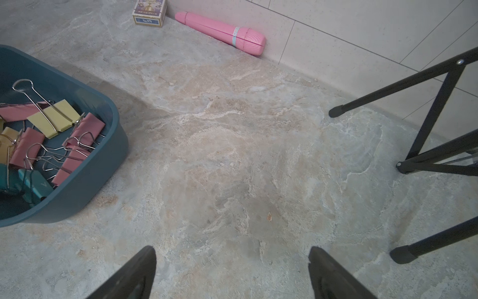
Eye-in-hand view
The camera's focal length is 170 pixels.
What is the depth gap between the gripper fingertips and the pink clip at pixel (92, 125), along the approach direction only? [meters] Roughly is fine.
0.18 m.
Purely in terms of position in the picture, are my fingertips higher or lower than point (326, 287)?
The fingertips are higher in the picture.
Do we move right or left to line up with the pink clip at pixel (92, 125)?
From what I can see, left.
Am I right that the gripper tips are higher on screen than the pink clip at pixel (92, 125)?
No.
